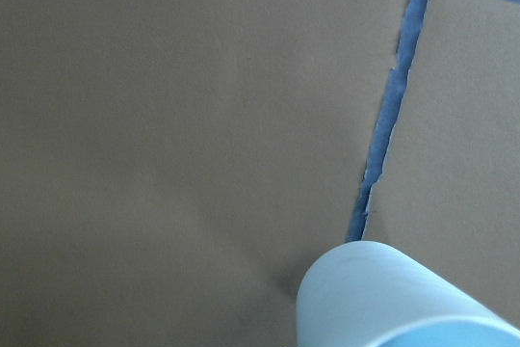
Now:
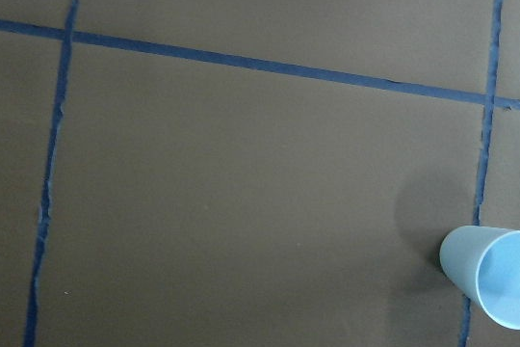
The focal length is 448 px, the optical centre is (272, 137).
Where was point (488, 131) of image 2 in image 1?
[413, 34]
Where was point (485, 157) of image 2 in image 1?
[399, 89]
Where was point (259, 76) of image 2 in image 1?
out of view
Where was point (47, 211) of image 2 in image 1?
out of view
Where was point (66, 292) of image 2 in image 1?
out of view
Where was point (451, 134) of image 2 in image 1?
[331, 32]
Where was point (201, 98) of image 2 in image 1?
out of view
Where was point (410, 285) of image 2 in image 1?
[212, 325]
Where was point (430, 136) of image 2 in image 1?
[286, 31]
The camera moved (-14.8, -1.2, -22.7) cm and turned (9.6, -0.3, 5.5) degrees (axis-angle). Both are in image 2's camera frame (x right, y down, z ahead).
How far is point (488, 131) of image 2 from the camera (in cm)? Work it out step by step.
In image 1: (413, 34)
Lens distortion: small
With the camera's turn undone = (413, 34) rotated by (-9.6, 0.3, -5.5) degrees = (405, 98)
Shift in x = 405 − 488 = -83 px
Pixels from centre = 405 − 272 = 133 px
Depth = (focal length × move right − pixels from centre × move ahead) / shift = (448 × (-14.8) − 133 × (-22.7)) / (-83) = (-6630.4 − (-3019.1)) / (-83) = -3611.3 / (-83) = 43.5 cm
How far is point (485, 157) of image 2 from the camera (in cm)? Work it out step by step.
In image 1: (399, 89)
Lens distortion: small
With the camera's turn undone = (399, 89) rotated by (-9.6, 0.3, -5.5) degrees = (399, 152)
Shift in x = 399 − 485 = -86 px
Pixels from centre = 399 − 272 = 127 px
Depth = (focal length × move right − pixels from centre × move ahead) / shift = (448 × (-14.8) − 127 × (-22.7)) / (-86) = (-6630.4 − (-2882.9)) / (-86) = -3747.5 / (-86) = 43.6 cm
